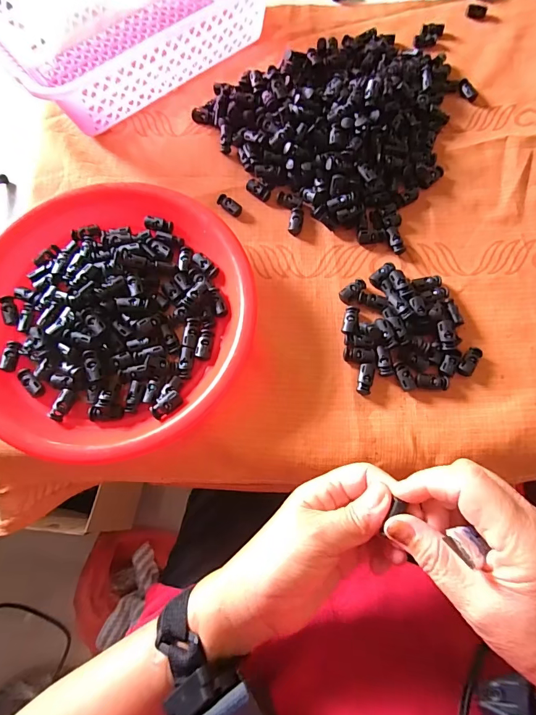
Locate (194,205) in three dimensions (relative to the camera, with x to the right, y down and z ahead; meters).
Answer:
(-0.071, -0.147, 0.377)

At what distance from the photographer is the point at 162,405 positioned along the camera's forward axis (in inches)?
12.64

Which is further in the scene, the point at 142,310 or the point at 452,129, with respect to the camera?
the point at 452,129

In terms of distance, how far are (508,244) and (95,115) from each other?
455 mm

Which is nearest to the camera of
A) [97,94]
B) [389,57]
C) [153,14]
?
[97,94]

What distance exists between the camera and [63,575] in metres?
1.024

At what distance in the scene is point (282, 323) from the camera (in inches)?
14.65

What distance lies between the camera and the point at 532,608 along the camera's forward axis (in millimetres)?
196

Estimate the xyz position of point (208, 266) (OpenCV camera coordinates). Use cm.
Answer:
(-5.6, -8.6, 37.0)

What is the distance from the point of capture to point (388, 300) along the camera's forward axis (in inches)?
14.36

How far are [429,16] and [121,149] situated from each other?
1.379 ft

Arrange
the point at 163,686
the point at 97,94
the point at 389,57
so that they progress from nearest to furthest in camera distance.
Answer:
the point at 163,686
the point at 97,94
the point at 389,57

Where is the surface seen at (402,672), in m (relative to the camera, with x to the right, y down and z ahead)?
(0.094, 0.220, 0.273)

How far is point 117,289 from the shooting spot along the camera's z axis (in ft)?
1.147

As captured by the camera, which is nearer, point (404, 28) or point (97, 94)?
point (97, 94)

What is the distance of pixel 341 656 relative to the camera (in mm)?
273

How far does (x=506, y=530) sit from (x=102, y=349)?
0.314 metres

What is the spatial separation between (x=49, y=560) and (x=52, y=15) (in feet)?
3.711

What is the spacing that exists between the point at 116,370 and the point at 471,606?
0.298m

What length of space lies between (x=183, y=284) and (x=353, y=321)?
0.532 ft

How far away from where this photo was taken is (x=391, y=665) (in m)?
0.276

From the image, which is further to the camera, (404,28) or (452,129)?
(404,28)

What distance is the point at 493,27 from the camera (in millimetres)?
486
